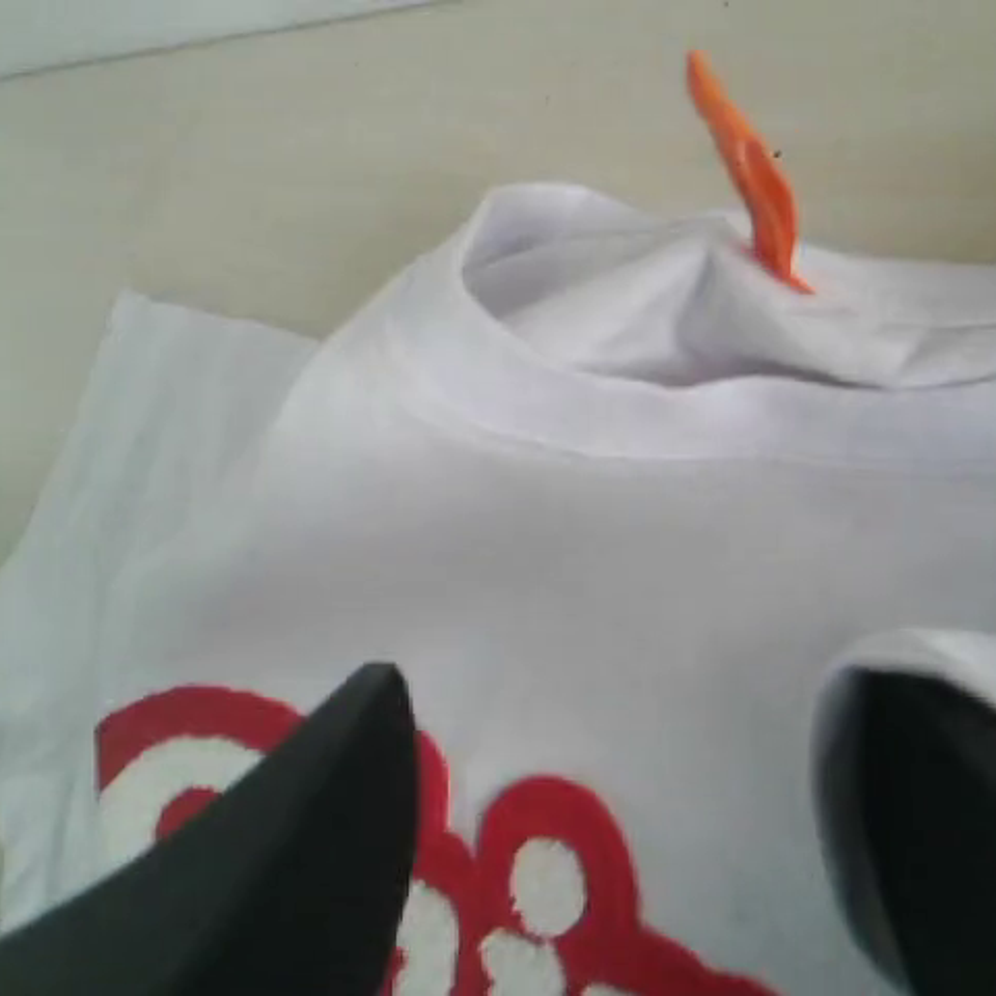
What's the remaining forward stroke to the orange neck tag at 743,175?
(1) 7 cm (2) 11 cm (3) 15 cm (4) 5 cm
(4)
Would you need to slide right to line up with the orange neck tag at 743,175?
(1) Yes (2) No
(1)
To line the tool tip up with the orange neck tag at 743,175, do you move up or down in the image?
(1) down (2) up
(2)
